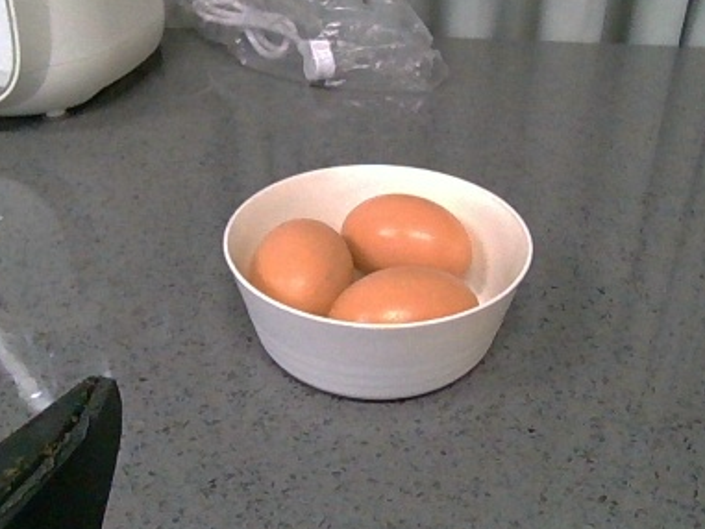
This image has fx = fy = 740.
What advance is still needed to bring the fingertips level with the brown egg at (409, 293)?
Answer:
Around 0.138 m.
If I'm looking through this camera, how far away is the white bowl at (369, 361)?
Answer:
Around 0.250 m.
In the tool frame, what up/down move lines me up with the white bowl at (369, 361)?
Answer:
Down 0.092 m.
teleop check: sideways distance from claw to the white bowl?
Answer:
Left 0.001 m.
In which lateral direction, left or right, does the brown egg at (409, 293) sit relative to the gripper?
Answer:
Right.
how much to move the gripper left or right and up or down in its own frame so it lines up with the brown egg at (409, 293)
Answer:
Right 0.013 m, then down 0.076 m.
